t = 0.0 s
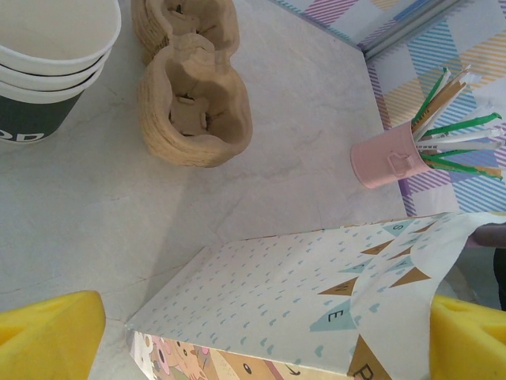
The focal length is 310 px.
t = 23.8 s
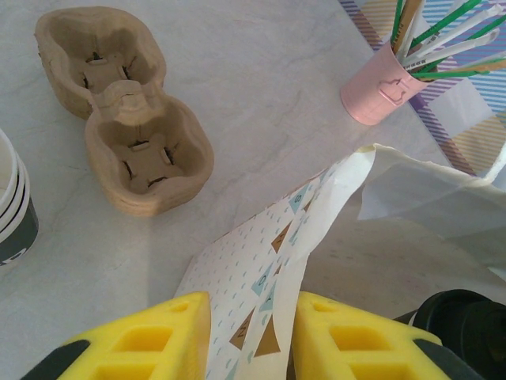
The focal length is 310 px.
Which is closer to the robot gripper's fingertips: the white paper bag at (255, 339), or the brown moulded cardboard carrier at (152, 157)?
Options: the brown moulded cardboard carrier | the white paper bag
the white paper bag
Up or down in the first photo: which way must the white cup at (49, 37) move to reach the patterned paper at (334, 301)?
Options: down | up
down
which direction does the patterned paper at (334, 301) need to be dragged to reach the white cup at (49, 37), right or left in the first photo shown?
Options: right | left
left
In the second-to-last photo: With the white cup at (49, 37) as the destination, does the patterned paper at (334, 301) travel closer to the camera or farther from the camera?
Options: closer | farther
farther
